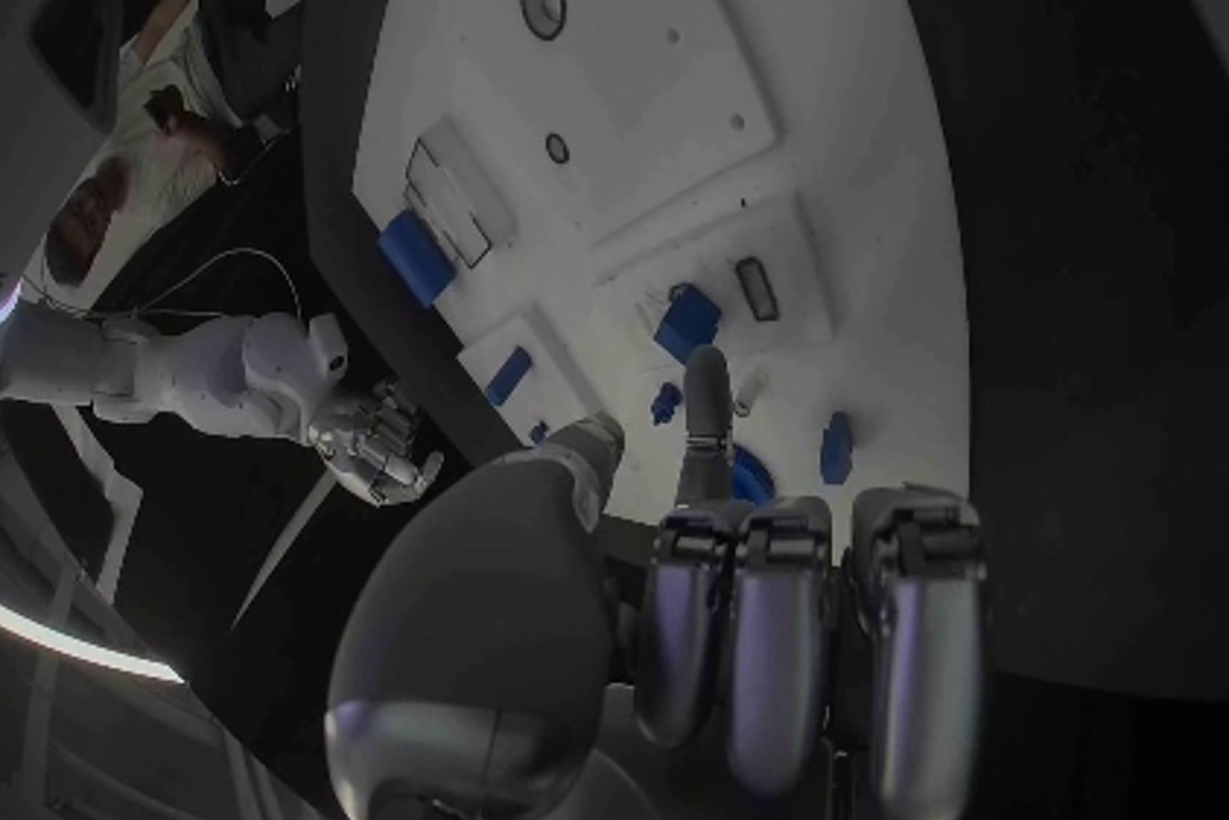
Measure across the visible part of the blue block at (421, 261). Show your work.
Actual span ≈ 5.8 cm
Opposite edges: (392, 223), (443, 291)
Span in the image = √((443 - 392)² + (291 - 223)²) = 85 px
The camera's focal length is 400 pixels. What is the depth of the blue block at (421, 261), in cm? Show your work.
Distance = focal length × actual span / span in the image = 400 × 5.8 / 85 = 27.3 cm
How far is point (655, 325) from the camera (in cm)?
19.7
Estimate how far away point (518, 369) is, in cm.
27.4
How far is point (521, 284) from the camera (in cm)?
25.0
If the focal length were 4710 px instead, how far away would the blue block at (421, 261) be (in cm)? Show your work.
Distance = focal length × actual span / span in the image = 4710 × 5.8 / 85 = 321.4 cm
